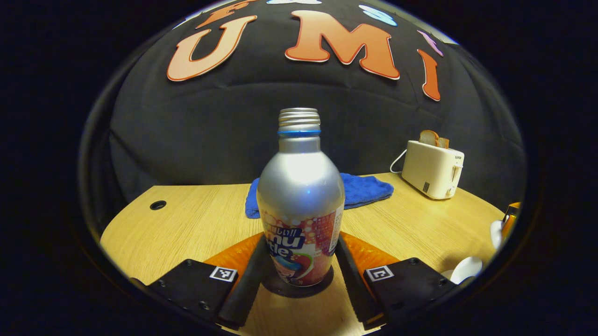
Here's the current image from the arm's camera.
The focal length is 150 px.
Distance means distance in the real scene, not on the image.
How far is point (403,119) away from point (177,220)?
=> 767 millimetres
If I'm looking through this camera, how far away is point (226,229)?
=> 233 millimetres
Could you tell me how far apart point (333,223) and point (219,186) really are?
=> 420 millimetres
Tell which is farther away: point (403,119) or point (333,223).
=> point (403,119)
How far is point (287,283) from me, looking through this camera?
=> 131 millimetres
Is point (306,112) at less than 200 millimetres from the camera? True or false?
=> true
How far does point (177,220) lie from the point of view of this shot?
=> 226 millimetres
